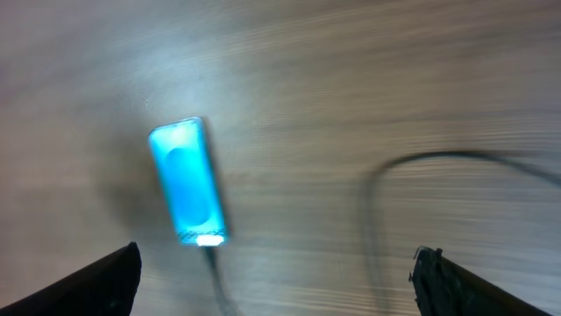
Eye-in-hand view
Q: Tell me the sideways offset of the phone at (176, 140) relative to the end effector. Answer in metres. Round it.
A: 0.12 to the left
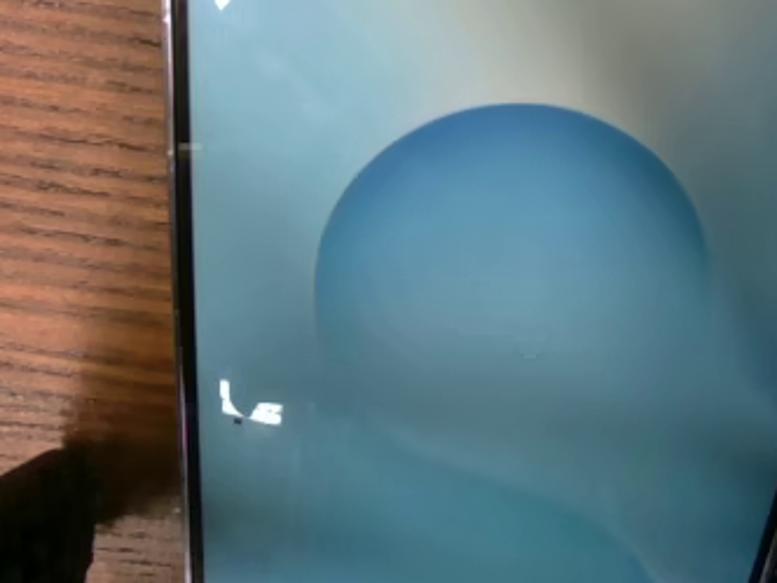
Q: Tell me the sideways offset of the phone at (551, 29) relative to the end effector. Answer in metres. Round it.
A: 0.01 to the right
